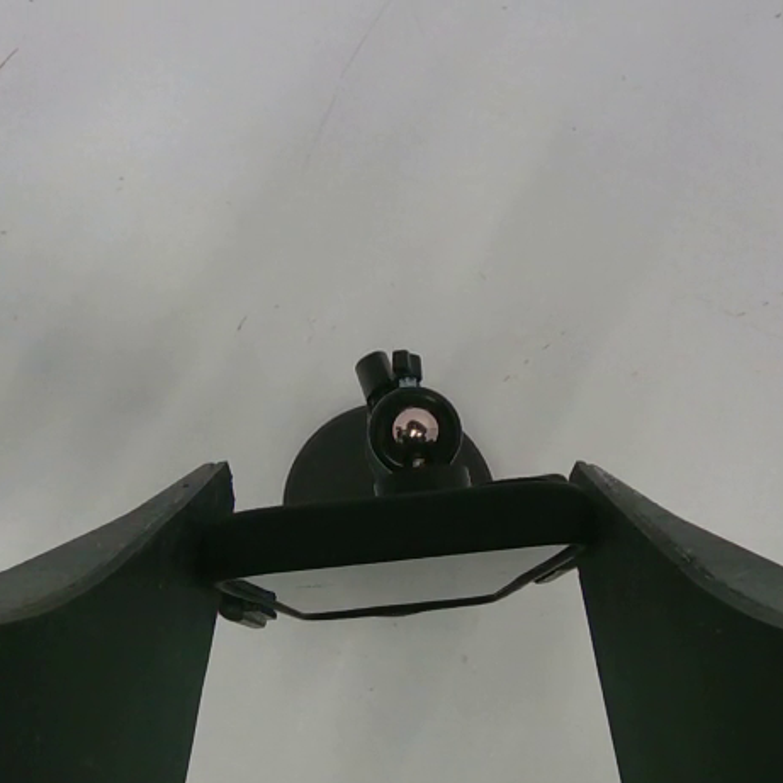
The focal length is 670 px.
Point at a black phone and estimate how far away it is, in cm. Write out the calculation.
Location: (399, 525)
Endpoints: (392, 497), (398, 560)
Size in the image = sqrt((398 - 392)^2 + (560 - 497)^2) = 63 px
True size: about 1.2 cm
Distance from the camera = focal length * true size / size in the image = 670 * 1.2 / 63 = 12.8 cm
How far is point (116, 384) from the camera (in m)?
0.37
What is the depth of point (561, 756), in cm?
32.9
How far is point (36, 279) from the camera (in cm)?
38.4
